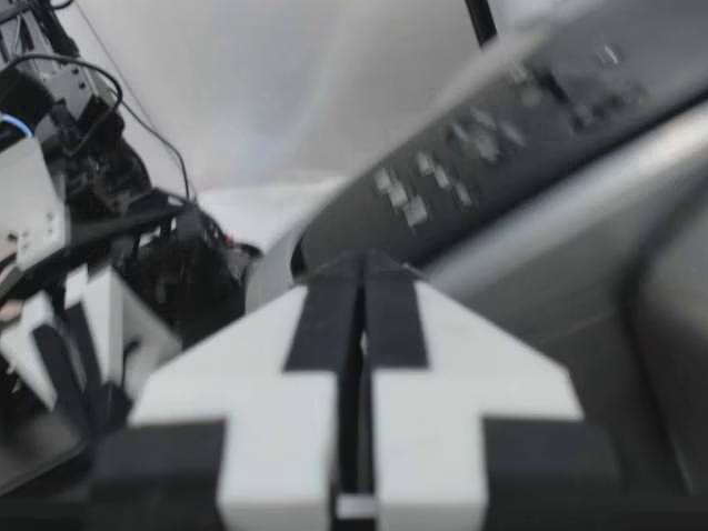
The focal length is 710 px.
Query: I'd like to know which is nearer the camera: the point at (508, 372) or the point at (289, 144).
Result: the point at (508, 372)
Query: Ranking the point at (179, 91) and the point at (242, 356) by distance from the camera, which comes out farther?
Result: the point at (179, 91)
Query: What distance is the point at (345, 49) from the camera at (centimeters)?
Result: about 82.2 centimetres
Query: What's the z-distance of the point at (307, 31) from the camera (centimeters)?
Result: about 82.0 centimetres
